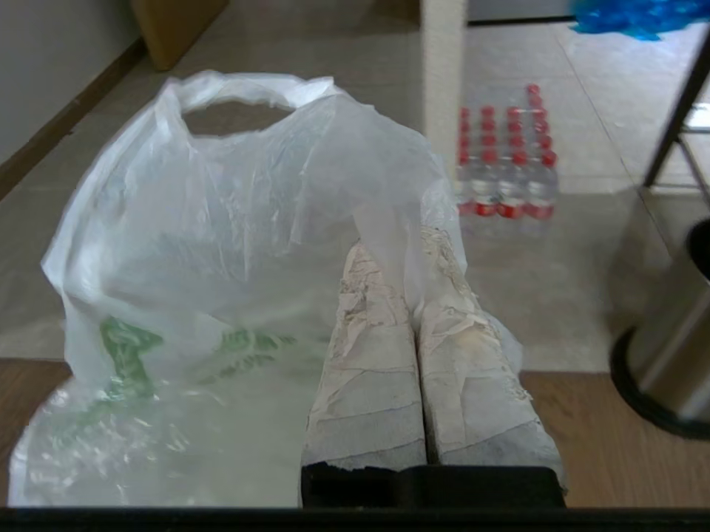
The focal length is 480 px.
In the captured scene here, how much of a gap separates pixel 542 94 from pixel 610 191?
0.551 meters

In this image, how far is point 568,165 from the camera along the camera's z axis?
4.255ft

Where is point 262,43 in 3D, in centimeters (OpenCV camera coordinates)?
(-41.5, -100.0, 215.2)

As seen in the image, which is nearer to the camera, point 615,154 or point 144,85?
point 615,154

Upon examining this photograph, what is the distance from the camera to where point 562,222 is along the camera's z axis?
1.140 meters

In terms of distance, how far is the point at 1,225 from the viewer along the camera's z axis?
1.337 meters

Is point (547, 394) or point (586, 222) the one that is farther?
point (586, 222)

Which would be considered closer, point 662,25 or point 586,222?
point 586,222

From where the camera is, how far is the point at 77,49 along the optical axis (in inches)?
69.58

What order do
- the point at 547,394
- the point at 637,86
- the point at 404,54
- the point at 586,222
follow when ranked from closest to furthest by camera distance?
the point at 547,394 < the point at 586,222 < the point at 637,86 < the point at 404,54

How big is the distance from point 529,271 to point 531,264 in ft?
0.077

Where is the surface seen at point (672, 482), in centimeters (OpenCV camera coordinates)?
(48.6, 33.1, 71.5)

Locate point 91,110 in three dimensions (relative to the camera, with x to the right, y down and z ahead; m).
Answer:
(-0.999, -0.590, 1.814)

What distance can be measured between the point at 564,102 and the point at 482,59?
0.432 meters

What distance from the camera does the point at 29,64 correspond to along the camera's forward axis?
1554 millimetres

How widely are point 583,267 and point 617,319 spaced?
145 millimetres

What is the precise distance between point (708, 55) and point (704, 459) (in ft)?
2.531

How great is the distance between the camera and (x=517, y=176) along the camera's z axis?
1.005 metres

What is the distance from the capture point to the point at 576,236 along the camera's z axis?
1.098m

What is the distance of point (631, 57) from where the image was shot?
173.6 cm

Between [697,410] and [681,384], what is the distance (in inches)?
2.23

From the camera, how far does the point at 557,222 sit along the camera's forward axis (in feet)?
3.744

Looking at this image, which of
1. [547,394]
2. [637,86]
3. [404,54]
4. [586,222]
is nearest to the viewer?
[547,394]
